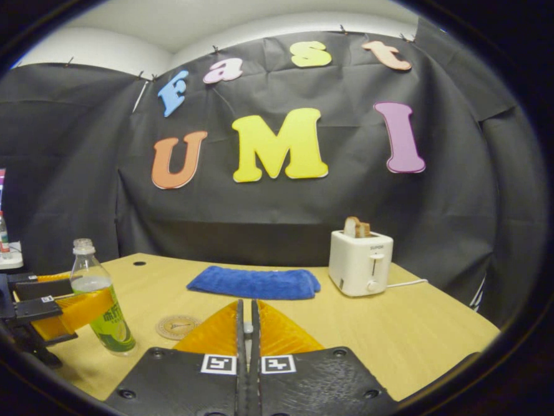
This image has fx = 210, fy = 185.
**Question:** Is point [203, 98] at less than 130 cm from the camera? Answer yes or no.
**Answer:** yes

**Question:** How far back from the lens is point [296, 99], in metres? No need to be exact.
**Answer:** around 0.73 m

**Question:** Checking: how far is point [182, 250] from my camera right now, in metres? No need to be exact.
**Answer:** around 0.80 m

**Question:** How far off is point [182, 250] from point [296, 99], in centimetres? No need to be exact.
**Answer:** around 91 cm

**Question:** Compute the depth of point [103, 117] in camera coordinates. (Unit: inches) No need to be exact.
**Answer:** around 28 in

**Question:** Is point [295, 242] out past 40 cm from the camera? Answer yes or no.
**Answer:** yes

